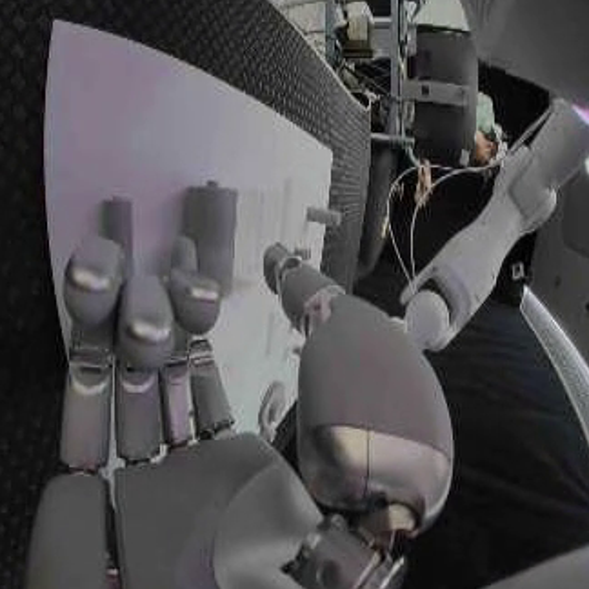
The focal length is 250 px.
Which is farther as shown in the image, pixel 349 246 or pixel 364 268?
pixel 364 268

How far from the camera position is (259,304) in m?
0.26

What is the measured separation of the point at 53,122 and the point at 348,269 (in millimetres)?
637

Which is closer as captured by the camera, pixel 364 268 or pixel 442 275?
pixel 442 275

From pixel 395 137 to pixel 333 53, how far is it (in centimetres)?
44.2

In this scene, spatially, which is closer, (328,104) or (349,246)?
(328,104)

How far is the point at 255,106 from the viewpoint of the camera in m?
0.19

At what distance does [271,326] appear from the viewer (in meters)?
0.30

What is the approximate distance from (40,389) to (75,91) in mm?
127

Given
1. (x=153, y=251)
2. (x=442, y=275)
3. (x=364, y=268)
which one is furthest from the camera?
(x=364, y=268)

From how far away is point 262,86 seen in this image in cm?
19.2

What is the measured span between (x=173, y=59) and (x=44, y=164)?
0.303 feet

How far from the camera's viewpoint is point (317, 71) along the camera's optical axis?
28.7 centimetres

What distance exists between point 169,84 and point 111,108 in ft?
0.13

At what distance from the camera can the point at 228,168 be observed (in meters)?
0.17

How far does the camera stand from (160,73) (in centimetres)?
10.5

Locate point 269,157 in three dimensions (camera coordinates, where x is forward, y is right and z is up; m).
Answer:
(0.221, -0.020, 0.106)

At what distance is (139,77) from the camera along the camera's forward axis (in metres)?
0.09

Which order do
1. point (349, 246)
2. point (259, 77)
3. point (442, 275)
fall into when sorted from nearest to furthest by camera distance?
1. point (259, 77)
2. point (442, 275)
3. point (349, 246)

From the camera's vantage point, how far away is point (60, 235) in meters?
0.08

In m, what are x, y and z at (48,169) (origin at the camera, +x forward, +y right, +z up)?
(0.066, -0.108, 0.047)

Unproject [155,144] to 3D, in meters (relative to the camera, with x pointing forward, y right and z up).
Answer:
(0.115, -0.077, 0.071)

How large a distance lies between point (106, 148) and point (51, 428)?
0.435 ft
